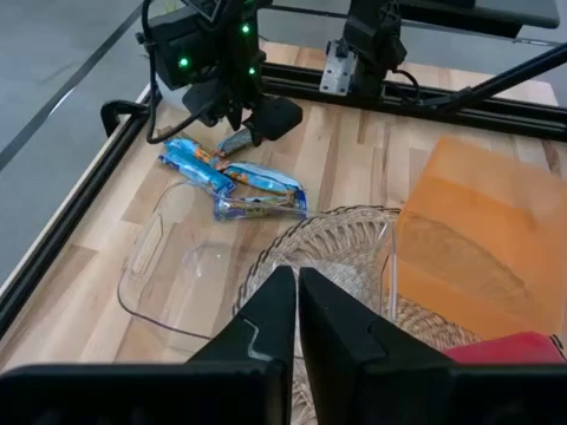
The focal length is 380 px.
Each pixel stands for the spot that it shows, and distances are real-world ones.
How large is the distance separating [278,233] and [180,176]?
0.179 meters

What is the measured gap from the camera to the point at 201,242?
50.6 cm

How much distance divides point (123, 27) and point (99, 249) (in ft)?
8.038

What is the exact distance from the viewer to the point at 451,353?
389mm

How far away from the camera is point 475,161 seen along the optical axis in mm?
578

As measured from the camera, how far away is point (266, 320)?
7.2 centimetres

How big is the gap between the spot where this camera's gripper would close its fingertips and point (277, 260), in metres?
0.385

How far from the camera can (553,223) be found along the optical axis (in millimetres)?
537

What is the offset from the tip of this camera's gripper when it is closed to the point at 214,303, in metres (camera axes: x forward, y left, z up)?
(0.344, 0.087, -0.090)

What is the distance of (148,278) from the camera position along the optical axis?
46.8cm

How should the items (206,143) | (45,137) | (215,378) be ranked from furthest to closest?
(45,137) > (206,143) > (215,378)

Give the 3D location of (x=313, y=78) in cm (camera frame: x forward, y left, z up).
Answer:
(73.2, -5.6, 25.4)

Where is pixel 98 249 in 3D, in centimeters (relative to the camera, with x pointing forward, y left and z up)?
(48.8, 24.4, -4.9)

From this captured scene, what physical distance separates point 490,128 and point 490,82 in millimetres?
84

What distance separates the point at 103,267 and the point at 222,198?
17.9 centimetres

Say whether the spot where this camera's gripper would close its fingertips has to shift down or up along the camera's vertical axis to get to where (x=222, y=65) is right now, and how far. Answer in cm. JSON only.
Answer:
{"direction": "up", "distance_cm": 19.6}

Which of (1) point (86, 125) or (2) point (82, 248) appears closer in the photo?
(2) point (82, 248)

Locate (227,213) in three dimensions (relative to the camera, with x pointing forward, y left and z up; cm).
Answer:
(52.5, 7.8, -0.1)

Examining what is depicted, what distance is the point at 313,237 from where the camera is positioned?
51.9 centimetres

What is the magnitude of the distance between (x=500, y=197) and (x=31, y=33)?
2.839 m

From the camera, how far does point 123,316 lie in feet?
1.429

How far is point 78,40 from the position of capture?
2.317m

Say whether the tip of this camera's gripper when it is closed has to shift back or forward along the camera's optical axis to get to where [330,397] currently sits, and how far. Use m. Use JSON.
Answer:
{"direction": "back", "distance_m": 0.036}

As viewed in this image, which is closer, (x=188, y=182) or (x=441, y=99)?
(x=188, y=182)

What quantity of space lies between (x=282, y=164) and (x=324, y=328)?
538mm

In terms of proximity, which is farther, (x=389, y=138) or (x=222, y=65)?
(x=389, y=138)

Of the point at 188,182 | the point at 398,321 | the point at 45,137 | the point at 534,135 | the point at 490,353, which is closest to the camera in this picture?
the point at 490,353
